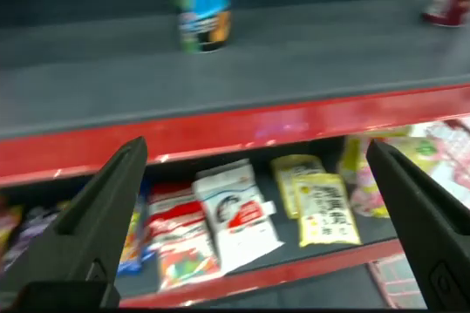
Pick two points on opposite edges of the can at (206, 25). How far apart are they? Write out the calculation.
Physical span ≈ 6.4 cm
Opposite edges: (180, 25), (229, 25)
Apparent span = 229 - 180 = 49 px
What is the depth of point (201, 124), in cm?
28.3
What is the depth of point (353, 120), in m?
0.312
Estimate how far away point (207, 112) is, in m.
0.284
